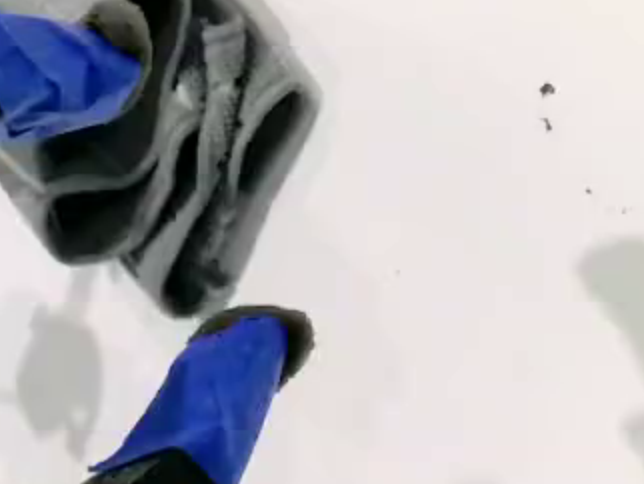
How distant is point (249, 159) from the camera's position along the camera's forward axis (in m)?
0.300

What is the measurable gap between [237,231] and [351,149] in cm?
5.6

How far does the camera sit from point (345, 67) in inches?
10.86

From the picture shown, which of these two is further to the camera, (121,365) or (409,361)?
(121,365)

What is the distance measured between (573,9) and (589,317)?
0.076 meters

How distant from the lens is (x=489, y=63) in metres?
0.238

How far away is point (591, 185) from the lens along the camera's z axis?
0.715 ft

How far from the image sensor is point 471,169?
0.796 feet

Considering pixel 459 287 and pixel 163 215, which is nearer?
pixel 459 287

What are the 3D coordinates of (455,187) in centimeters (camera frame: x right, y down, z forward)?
(3.6, -1.5, 24.6)

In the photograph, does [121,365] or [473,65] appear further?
[121,365]

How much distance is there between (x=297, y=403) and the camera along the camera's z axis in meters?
0.291

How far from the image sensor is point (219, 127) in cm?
29.0

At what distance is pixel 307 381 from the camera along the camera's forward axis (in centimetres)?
28.7

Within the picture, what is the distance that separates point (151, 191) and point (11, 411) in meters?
0.192

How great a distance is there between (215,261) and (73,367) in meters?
0.122

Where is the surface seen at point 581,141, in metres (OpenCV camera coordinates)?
(0.063, -0.025, 0.220)

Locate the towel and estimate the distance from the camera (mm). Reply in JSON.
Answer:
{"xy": [221, 89], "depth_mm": 288}
